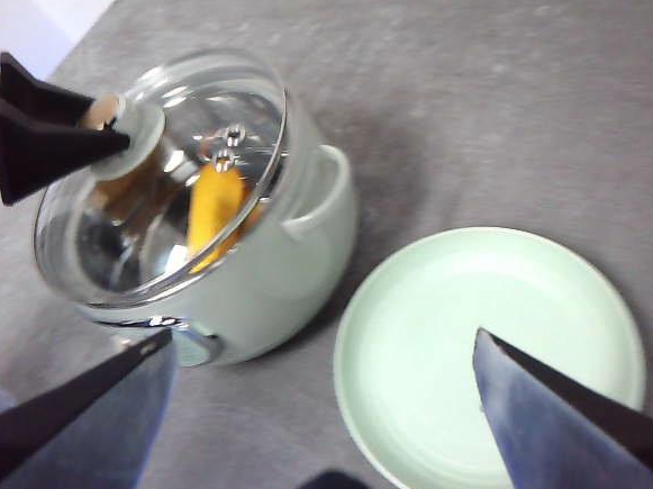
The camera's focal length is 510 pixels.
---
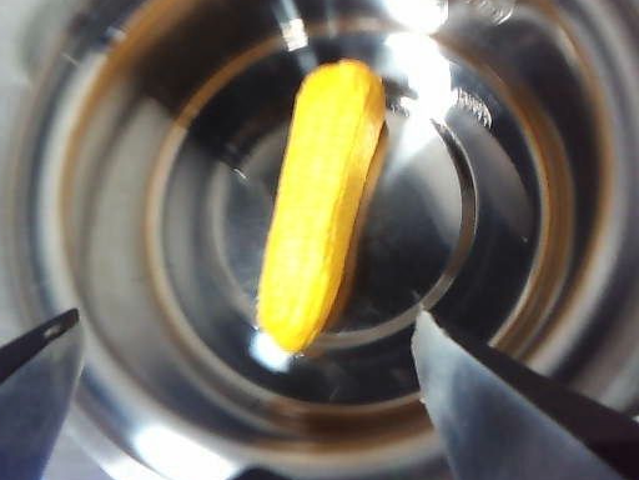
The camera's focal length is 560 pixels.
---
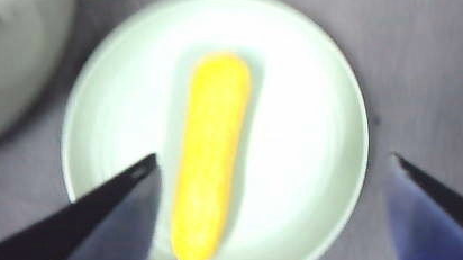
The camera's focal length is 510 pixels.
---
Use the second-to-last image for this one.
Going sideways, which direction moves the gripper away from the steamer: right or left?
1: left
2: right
2
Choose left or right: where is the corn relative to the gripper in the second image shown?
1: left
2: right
2
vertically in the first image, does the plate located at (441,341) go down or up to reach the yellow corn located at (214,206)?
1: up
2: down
1
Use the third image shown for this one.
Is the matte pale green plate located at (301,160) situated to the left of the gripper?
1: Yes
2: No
2
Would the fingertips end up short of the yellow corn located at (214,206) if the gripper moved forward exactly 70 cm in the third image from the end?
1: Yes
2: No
2
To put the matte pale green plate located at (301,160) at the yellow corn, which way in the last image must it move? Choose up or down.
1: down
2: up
2
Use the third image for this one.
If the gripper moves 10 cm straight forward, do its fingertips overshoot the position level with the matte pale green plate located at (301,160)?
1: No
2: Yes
1
